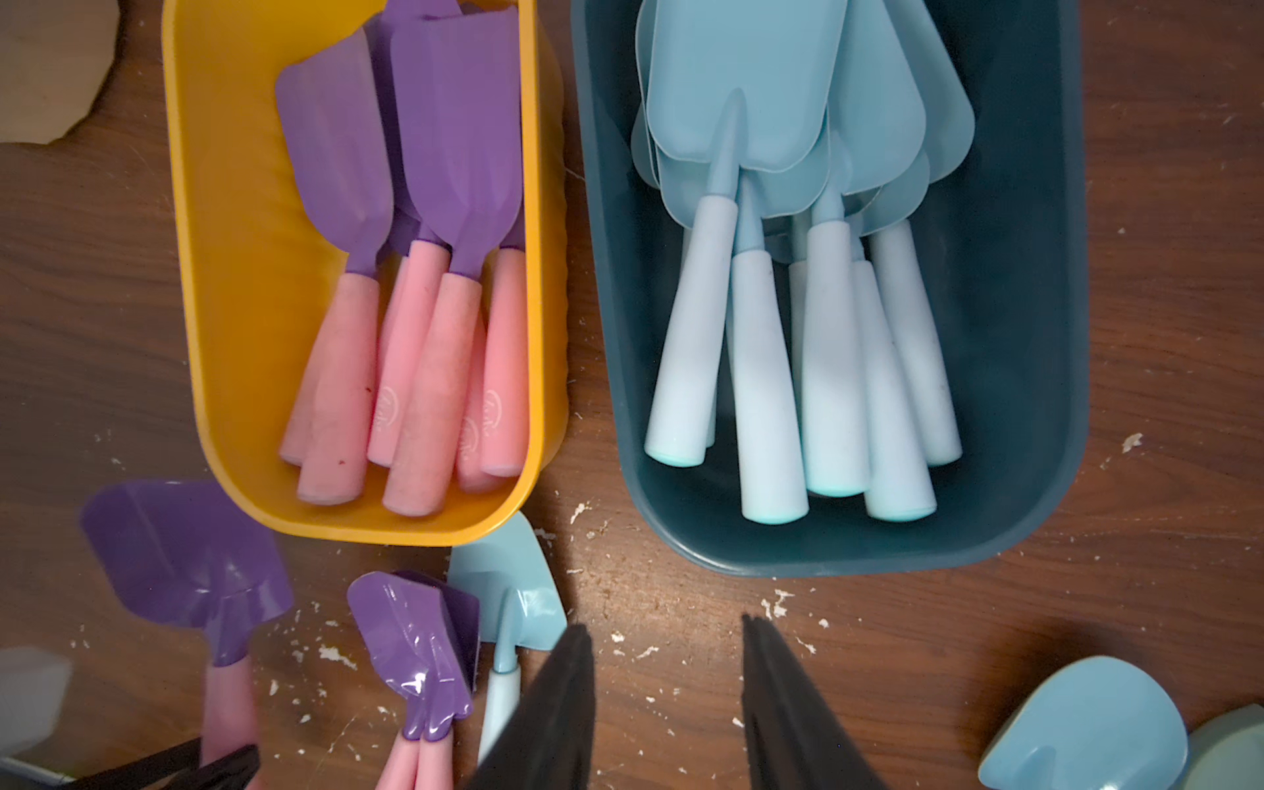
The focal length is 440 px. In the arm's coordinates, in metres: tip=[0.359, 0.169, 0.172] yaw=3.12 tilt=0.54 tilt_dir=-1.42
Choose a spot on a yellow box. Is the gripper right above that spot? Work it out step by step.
Yellow box: at (226, 272)
Spot straight below the gripper: (662, 544)
Offset right in the image ≈ -0.215 m
Offset up in the image ≈ 0.112 m
Image right, in the arm's axes = (cos(yaw), sin(yaw)) = (cos(3.12), sin(3.12)) = (-1.000, 0.022)
Image up, in the arm's axes = (-sin(yaw), cos(yaw)) = (-0.022, -1.000)
Move = offset right × image right + offset up × image up = -0.215 × (-1.000, 0.022) + 0.112 × (-0.022, -1.000) = (0.213, -0.117) m
Goal = tip + move = (0.359, 0.169) + (0.213, -0.117) = (0.572, 0.052) m
Length of the move = √(0.213² + (-0.117)²) = 0.243 m
Lined up (within 0.02 m)? 0.243 ≥ 0.02, so no
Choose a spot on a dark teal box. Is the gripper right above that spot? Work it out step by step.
Dark teal box: at (1026, 272)
Spot straight below the gripper: (662, 544)
Offset right in the image ≈ 0.139 m
Offset up in the image ≈ 0.102 m
Image right, in the arm's axes = (cos(yaw), sin(yaw)) = (cos(3.12), sin(3.12)) = (-1.000, 0.022)
Image up, in the arm's axes = (-sin(yaw), cos(yaw)) = (-0.022, -1.000)
Move = offset right × image right + offset up × image up = 0.139 × (-1.000, 0.022) + 0.102 × (-0.022, -1.000) = (-0.141, -0.099) m
Goal = tip + move = (0.359, 0.169) + (-0.141, -0.099) = (0.218, 0.070) m
Length of the move = √((-0.141)² + (-0.099)²) = 0.172 m
Lined up (within 0.02 m)? 0.172 ≥ 0.02, so no
